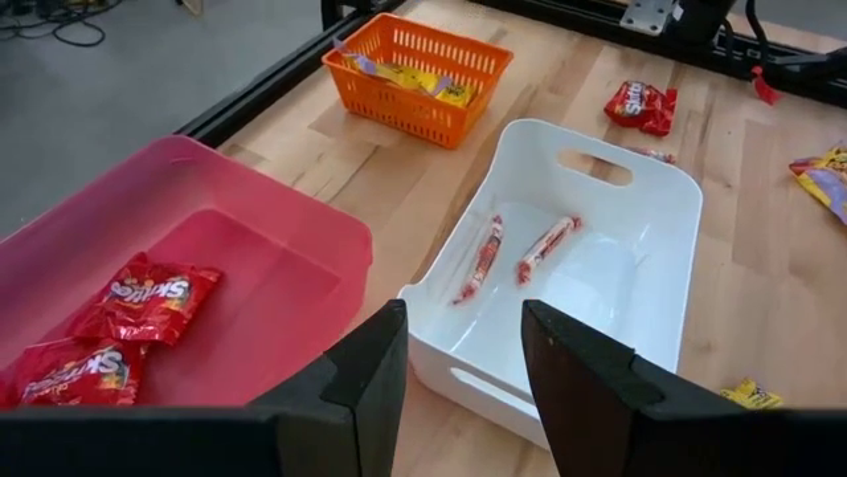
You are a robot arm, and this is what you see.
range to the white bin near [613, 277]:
32.7 cm
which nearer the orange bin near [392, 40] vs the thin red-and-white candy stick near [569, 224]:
the thin red-and-white candy stick
